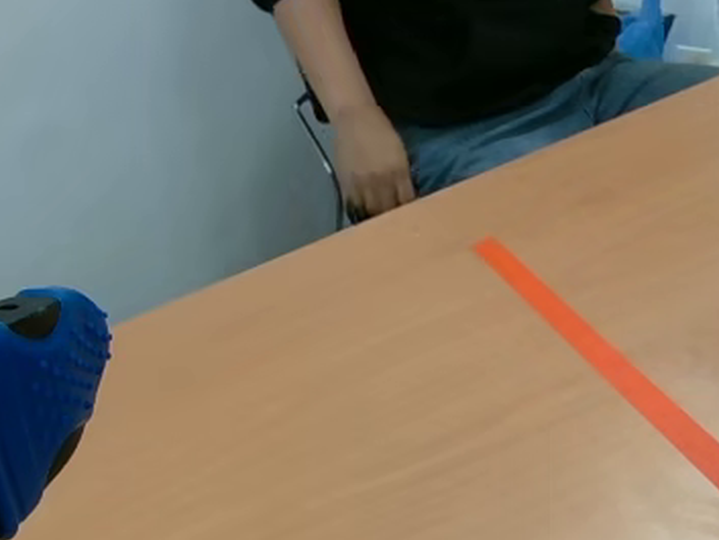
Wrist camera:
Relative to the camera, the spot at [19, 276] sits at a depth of 0.960 metres.
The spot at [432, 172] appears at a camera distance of 0.994 metres.
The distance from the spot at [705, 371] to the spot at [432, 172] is 0.581 metres.
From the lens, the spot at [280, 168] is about 1.153 metres away.
